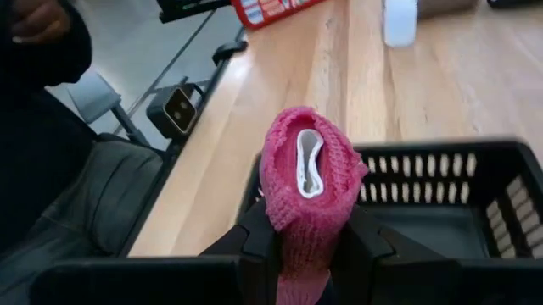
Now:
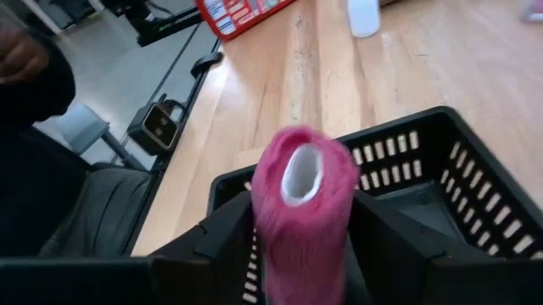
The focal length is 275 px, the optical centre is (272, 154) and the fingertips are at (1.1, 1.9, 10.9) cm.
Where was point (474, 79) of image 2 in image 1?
[508, 108]
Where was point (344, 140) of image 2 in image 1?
[372, 149]
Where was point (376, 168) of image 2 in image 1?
[407, 182]
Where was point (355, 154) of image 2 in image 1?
[381, 163]
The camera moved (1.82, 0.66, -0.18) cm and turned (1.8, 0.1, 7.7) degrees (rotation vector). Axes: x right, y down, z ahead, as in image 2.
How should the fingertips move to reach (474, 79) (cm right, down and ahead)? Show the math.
In image 1: (508, 108)
Lens distortion: small
Without the rotation = (508, 108) rotated by (-1.8, -0.1, -7.7) degrees = (498, 86)
Shift in x = 498 − 474 = 24 px
Pixels from centre = 498 − 272 = 226 px
Depth = (focal length × move right − pixels from centre × move ahead) / shift = (275 × 1.82 − 226 × (-0.18)) / 24 = (500.5 − (-40.68)) / 24 = 541.18 / 24 = 22.5 cm
Right of the camera ≈ 16.8 cm
Down from the camera ≈ -6.3 cm
Offset = (right, down, depth) − fingertips = (16.8, -6.3, 22.5) − (1.1, 1.9, 10.9) = (15.7, -8.2, 11.6) cm
Between the fingers? no
